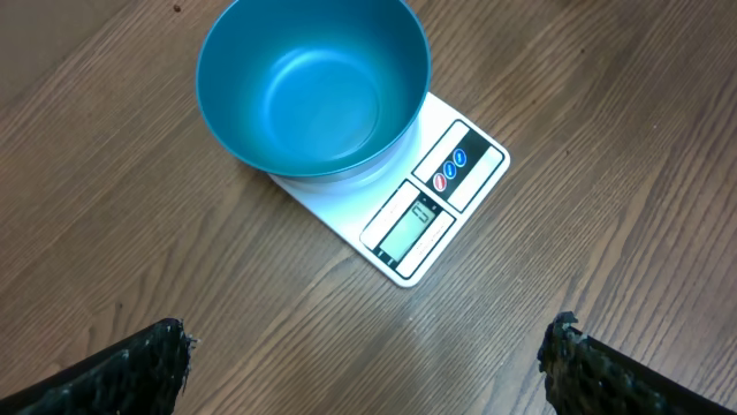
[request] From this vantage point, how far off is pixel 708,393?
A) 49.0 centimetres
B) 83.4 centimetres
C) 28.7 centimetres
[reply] C) 28.7 centimetres
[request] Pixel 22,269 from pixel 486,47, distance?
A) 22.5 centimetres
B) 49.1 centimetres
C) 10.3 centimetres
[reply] B) 49.1 centimetres
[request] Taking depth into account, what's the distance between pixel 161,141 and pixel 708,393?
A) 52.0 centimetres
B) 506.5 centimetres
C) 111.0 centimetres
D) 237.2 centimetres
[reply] A) 52.0 centimetres
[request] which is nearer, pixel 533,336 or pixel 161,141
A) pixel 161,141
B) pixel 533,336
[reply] B) pixel 533,336
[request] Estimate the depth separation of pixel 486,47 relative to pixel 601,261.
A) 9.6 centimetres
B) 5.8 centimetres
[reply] B) 5.8 centimetres
